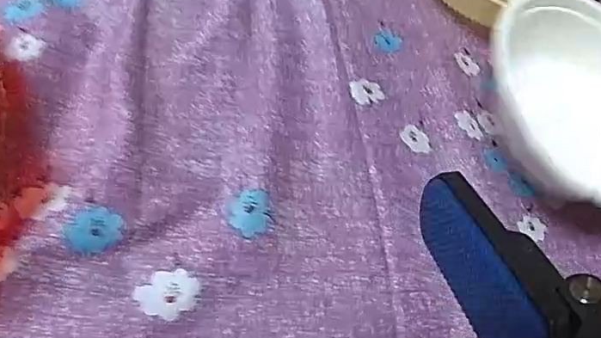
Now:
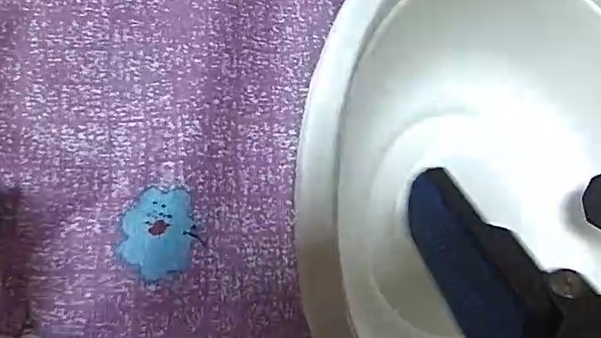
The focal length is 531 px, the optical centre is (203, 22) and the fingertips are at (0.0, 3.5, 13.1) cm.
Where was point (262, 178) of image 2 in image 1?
[305, 189]
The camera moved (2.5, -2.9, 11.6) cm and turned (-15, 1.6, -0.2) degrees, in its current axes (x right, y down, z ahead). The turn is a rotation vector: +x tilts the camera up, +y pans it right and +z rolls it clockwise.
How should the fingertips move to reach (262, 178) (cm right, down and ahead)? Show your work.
Same point in image 1: (305, 189)
Lens distortion: small
With the camera's turn undone = (305, 189) rotated by (15, -1.6, 0.2) degrees = (285, 45)
Parallax in y = 45 - 178 = -133 px
Pixels from centre = 45 - 22 = 23 px
Depth = (focal length × move down - pixels from centre × move ahead) / parallax = (531 × (-2.9) - 23 × 11.6) / (-133) = (-1539.9 - 266.8) / (-133) = -1806.7 / (-133) = 13.6 cm
Right of the camera ≈ 1.6 cm
Down from the camera ≈ 4.2 cm
From the fingertips = (right, down, depth) - fingertips = (1.6, 4.2, 13.6) - (0.0, 3.5, 13.1) = (1.6, 0.7, 0.5) cm
Between the fingers? yes
